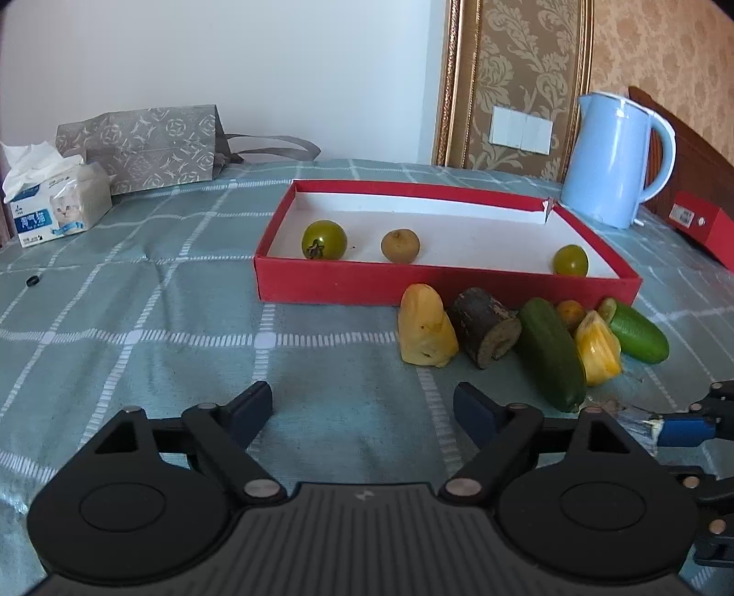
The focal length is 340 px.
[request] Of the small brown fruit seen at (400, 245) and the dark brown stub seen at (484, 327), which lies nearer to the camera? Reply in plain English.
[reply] Of the small brown fruit seen at (400, 245) and the dark brown stub seen at (484, 327), the camera is closer to the dark brown stub.
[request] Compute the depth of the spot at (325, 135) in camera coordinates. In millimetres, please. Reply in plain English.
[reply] Looking through the camera, the spot at (325, 135) is about 711 mm away.
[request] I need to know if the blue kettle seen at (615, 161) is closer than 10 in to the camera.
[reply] No.
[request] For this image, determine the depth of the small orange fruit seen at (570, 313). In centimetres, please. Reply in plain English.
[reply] Along the camera's viewing axis, the small orange fruit seen at (570, 313) is 20.6 cm out.
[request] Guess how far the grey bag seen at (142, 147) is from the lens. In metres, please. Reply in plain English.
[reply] The camera is separated from the grey bag seen at (142, 147) by 0.390 m.
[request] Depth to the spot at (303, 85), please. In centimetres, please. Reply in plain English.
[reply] Relative to the camera, the spot at (303, 85) sits at a depth of 63.6 cm.
